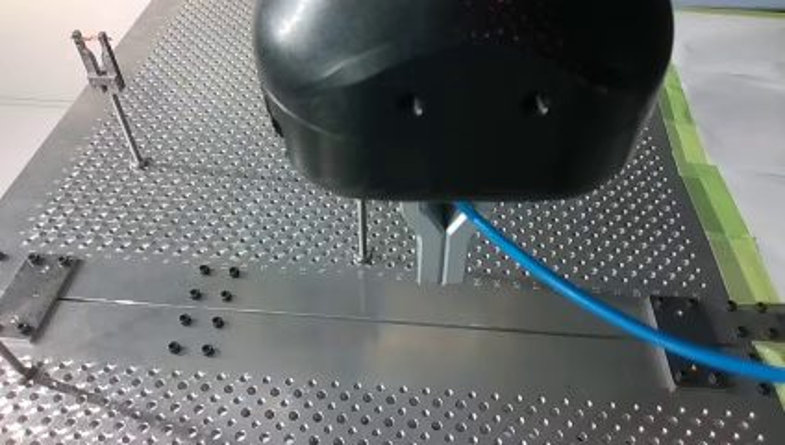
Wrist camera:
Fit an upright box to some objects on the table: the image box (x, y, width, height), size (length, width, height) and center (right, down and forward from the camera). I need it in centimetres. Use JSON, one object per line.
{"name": "metal post", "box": [355, 198, 15, 65], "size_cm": [1.5, 1.3, 6.9], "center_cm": [-3.0, 1.2, 56.8]}

